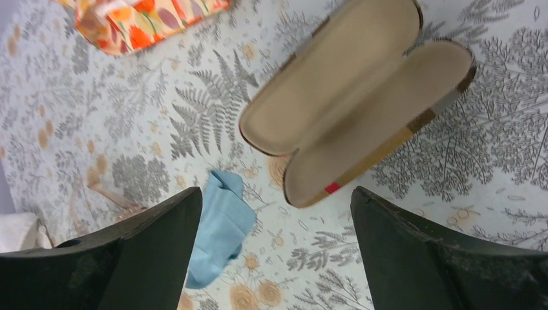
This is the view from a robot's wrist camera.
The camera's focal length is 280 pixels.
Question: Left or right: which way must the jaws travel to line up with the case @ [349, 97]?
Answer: right

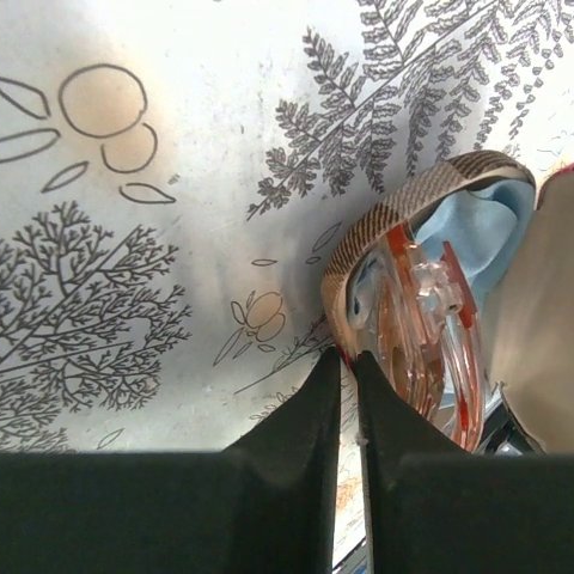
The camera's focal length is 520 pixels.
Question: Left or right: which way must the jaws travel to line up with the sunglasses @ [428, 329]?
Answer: right

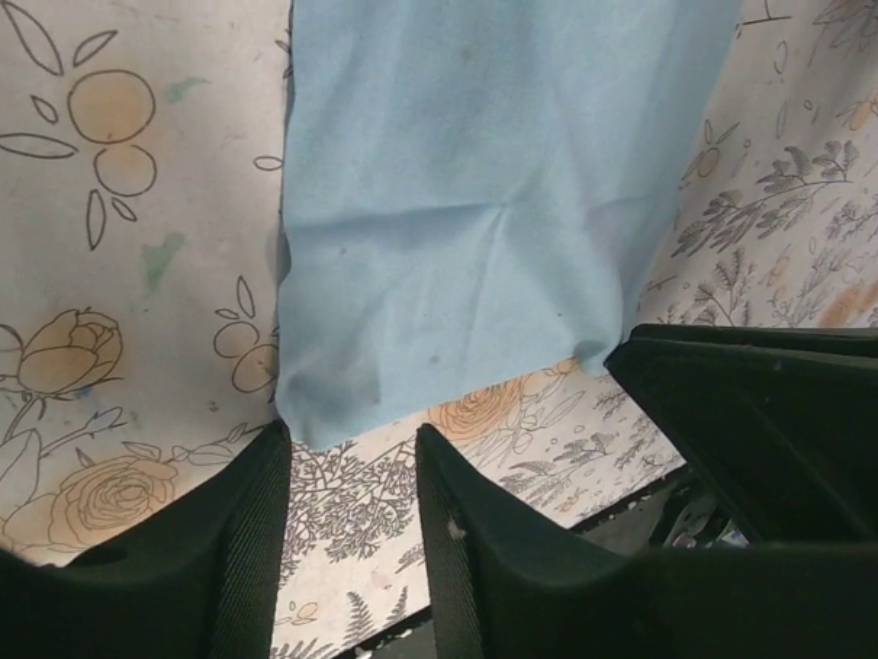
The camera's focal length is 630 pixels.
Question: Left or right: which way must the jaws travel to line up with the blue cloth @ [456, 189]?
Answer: right

